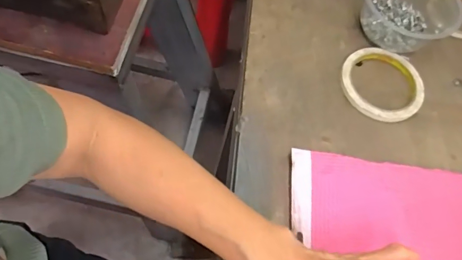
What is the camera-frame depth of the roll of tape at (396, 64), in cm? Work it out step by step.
Edges: (341, 85), (424, 85)
Physical size across the line of sight ≈ 10.1 cm
Size in the image = 424 - 341 = 83 px
Focal length ≈ 400 px
Depth = focal length · physical size / size in the image = 400 · 10.1 / 83 = 48.7 cm
